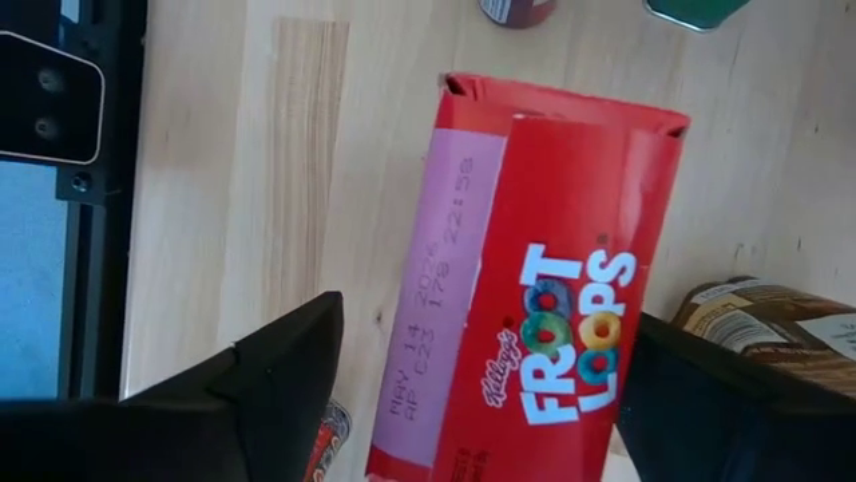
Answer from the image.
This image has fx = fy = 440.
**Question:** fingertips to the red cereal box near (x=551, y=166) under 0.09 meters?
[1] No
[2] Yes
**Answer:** [2]

